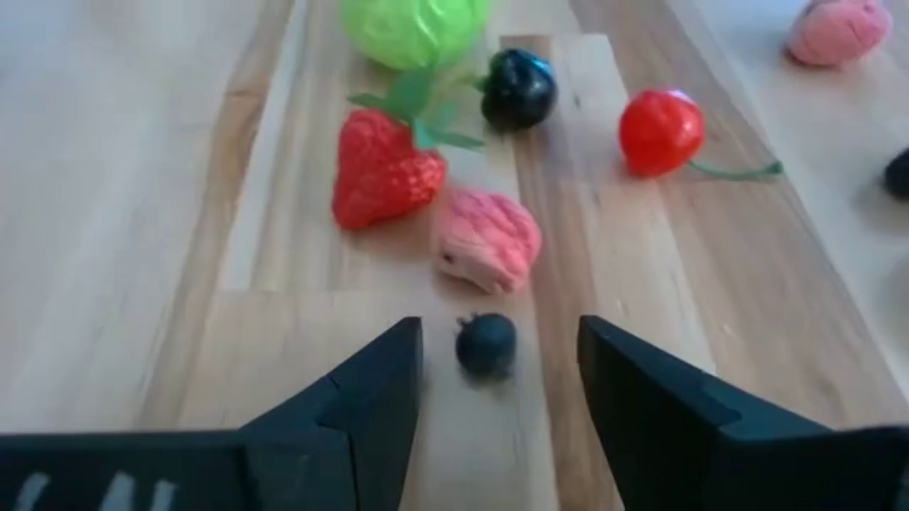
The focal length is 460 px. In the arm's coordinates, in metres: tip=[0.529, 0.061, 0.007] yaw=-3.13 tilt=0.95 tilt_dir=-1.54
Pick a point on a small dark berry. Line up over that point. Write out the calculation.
Small dark berry: pixel (485, 345)
Where the gripper would land: (507, 333)
Error right in the image ≈ -0.005 m
Error up in the image ≈ -0.003 m
Image right, in the arm's axes = (cos(yaw), sin(yaw)) = (cos(-3.13), sin(-3.13)) = (-1.000, -0.012)
Image up, in the arm's axes = (-sin(yaw), cos(yaw)) = (0.012, -1.000)
Move = error right × image right + error up × image up = -0.005 × (-1.000, -0.012) + (-0.003) × (0.012, -1.000) = (0.005, 0.003) m
Target = tip + move = (0.529, 0.061) + (0.005, 0.003) = (0.534, 0.064) m
Length of the move = √(0.005² + 0.003²) = 0.006 m
Lined up already (within 0.02 m)? 0.006 < 0.02, so yes
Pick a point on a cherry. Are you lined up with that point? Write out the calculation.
Cherry: pixel (663, 131)
Where the gripper would land: (507, 333)
Error right in the image ≈ 0.047 m
Error up in the image ≈ 0.059 m
Image right, in the arm's axes = (cos(yaw), sin(yaw)) = (cos(-3.13), sin(-3.13)) = (-1.000, -0.012)
Image up, in the arm's axes = (-sin(yaw), cos(yaw)) = (0.012, -1.000)
Move = error right × image right + error up × image up = 0.047 × (-1.000, -0.012) + 0.059 × (0.012, -1.000) = (-0.046, -0.060) m
Target = tip + move = (0.529, 0.061) + (-0.046, -0.060) = (0.483, 0.001) m
Length of the move = √((-0.046)² + (-0.060)²) = 0.076 m
Lined up (within 0.02 m)? 0.076 ≥ 0.02, so no
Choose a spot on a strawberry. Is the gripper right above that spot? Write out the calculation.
Strawberry: pixel (384, 168)
Where the gripper would land: (507, 333)
Error right in the image ≈ -0.031 m
Error up in the image ≈ 0.039 m
Image right, in the arm's axes = (cos(yaw), sin(yaw)) = (cos(-3.13), sin(-3.13)) = (-1.000, -0.012)
Image up, in the arm's axes = (-sin(yaw), cos(yaw)) = (0.012, -1.000)
Move = error right × image right + error up × image up = -0.031 × (-1.000, -0.012) + 0.039 × (0.012, -1.000) = (0.031, -0.039) m
Target = tip + move = (0.529, 0.061) + (0.031, -0.039) = (0.560, 0.022) m
Length of the move = √(0.031² + (-0.039)²) = 0.050 m
Lined up (within 0.02 m)? 0.050 ≥ 0.02, so no
